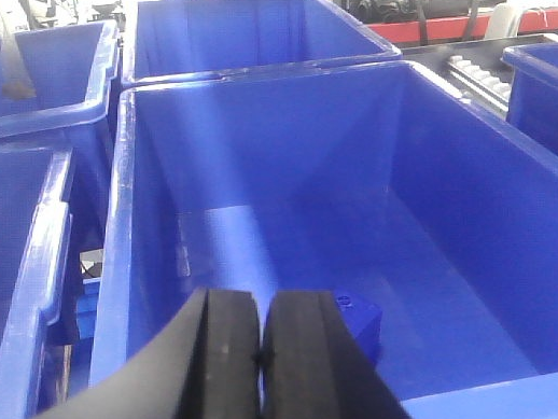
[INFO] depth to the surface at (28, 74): 31 in
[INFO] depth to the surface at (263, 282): 22 in
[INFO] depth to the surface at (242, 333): 4 in
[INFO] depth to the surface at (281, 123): 25 in
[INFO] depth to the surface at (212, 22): 41 in
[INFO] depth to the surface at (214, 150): 25 in
